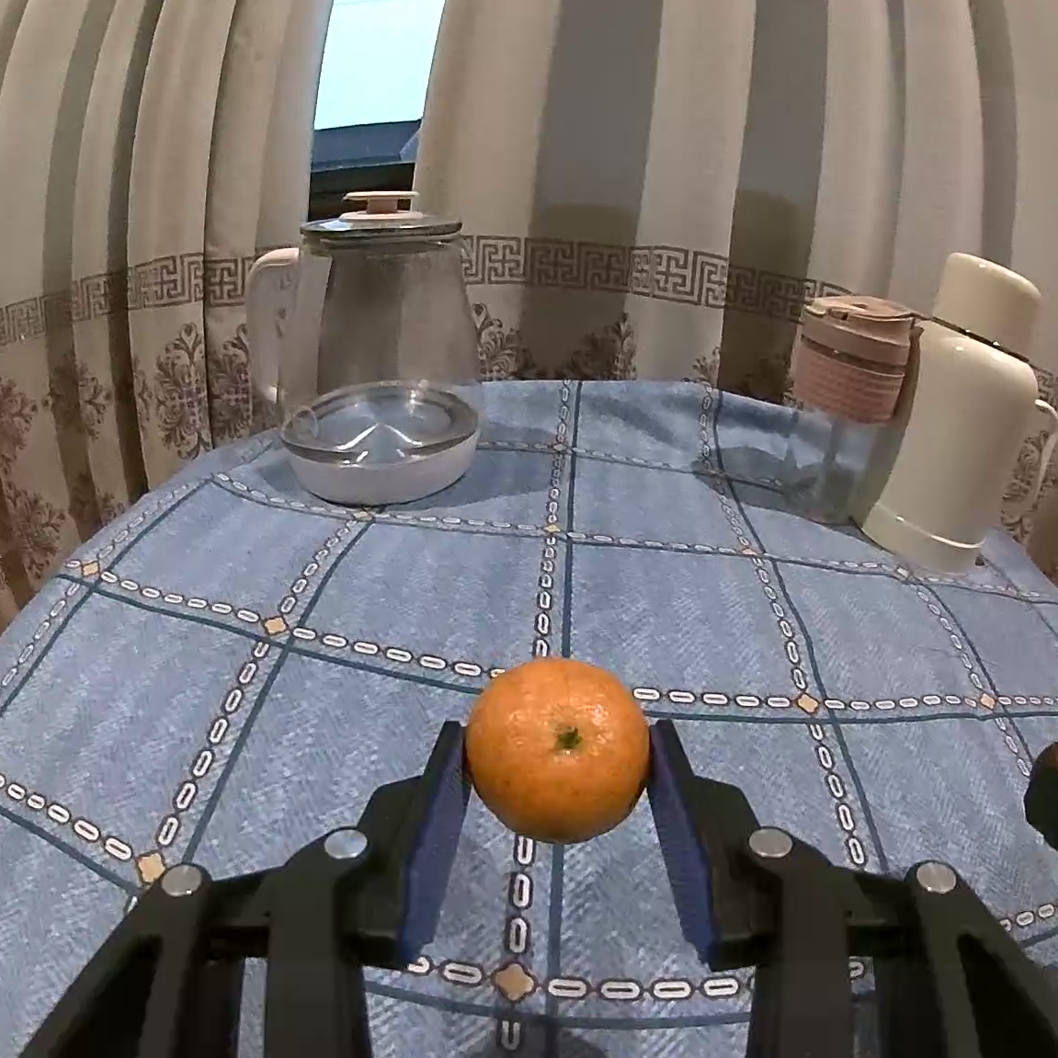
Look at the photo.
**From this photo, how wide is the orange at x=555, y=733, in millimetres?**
Something like 37 mm.

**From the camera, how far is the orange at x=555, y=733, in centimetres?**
Somewhere near 10.4 cm.

